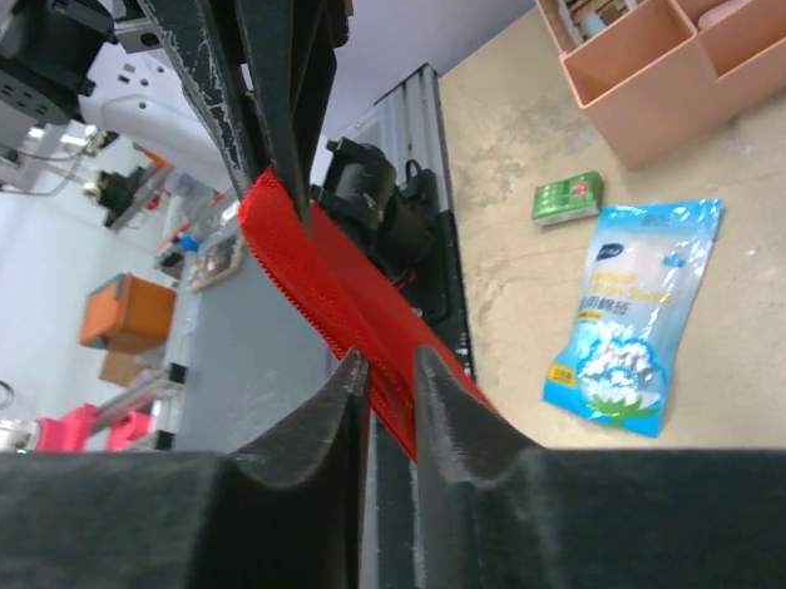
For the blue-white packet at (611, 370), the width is 7.3 cm.
